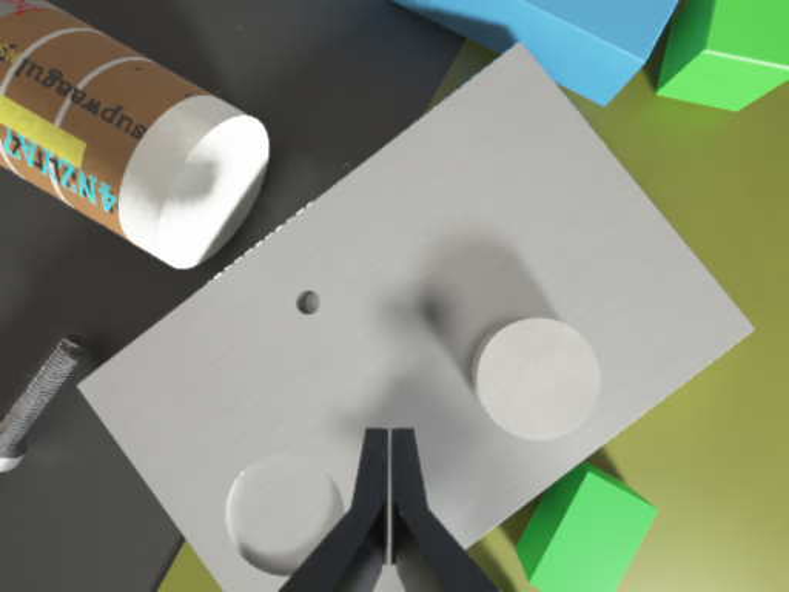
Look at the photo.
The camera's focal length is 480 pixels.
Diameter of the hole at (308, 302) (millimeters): 9
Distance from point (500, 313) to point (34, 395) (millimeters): 186
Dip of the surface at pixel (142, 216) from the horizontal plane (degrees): 37
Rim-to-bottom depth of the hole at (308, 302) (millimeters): 13
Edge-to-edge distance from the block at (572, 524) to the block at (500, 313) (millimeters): 4
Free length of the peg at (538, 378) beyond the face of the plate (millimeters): 15
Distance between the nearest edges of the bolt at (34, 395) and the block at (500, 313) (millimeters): 12
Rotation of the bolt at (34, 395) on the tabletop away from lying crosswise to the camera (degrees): 53
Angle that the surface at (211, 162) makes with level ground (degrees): 90
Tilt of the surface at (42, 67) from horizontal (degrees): 14
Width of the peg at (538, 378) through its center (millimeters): 40
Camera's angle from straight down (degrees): 3
